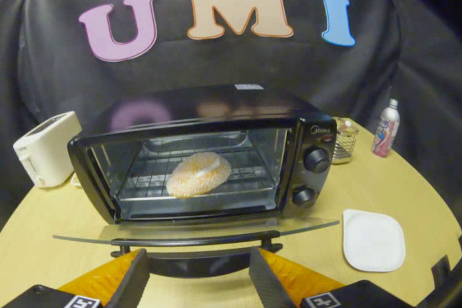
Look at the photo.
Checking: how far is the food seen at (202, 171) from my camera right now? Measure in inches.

About 10.6 in

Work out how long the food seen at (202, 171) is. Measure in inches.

About 3.7 in

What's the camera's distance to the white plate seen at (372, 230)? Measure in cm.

About 26.4 cm

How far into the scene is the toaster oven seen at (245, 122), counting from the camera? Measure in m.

About 0.217 m

